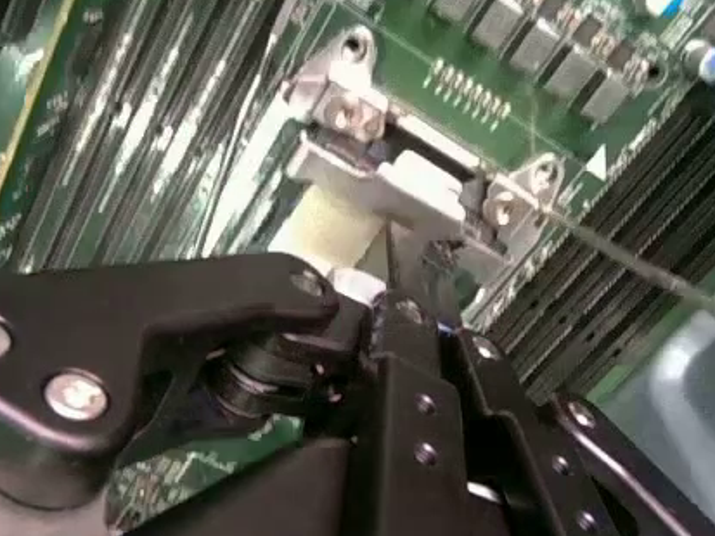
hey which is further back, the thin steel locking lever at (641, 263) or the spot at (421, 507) The thin steel locking lever at (641, 263).
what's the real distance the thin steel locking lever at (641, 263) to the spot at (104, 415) 15.8 cm.
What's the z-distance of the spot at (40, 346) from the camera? 7.1 cm.
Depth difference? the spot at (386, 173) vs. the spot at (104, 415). 9.5 cm.
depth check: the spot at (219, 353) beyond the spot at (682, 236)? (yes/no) No.
